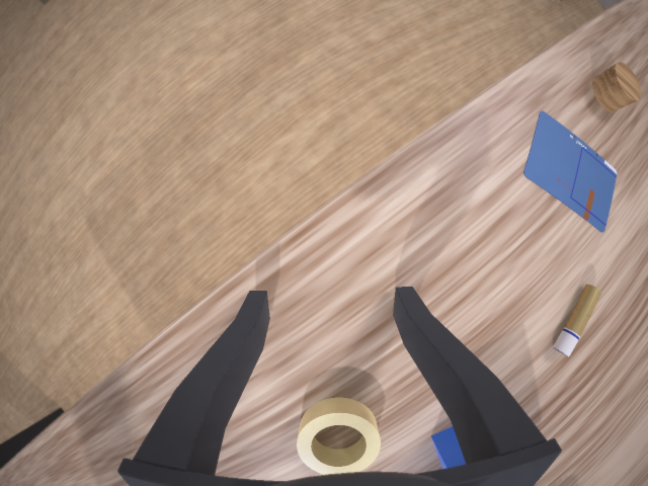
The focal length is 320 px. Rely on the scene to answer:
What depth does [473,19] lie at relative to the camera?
85.5 centimetres

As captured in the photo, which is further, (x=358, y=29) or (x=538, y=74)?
(x=358, y=29)

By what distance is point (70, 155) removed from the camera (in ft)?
2.933

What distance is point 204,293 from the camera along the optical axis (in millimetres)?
882

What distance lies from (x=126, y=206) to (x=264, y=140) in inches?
19.43

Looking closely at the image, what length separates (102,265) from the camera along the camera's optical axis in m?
0.892

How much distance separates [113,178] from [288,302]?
39.61 inches

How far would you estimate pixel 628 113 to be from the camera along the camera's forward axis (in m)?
0.171

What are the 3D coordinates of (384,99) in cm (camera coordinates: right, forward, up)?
(17.6, 86.6, 41.8)

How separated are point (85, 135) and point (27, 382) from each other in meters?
1.117

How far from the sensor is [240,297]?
0.180 metres

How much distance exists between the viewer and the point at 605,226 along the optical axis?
17.2cm

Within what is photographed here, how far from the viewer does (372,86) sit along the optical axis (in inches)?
34.10

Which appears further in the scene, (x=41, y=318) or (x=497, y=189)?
(x=41, y=318)

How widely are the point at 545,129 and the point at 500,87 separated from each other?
0.137ft

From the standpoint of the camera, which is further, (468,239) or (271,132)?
(271,132)

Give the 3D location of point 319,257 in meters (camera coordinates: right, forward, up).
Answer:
(-0.003, 0.178, -0.008)
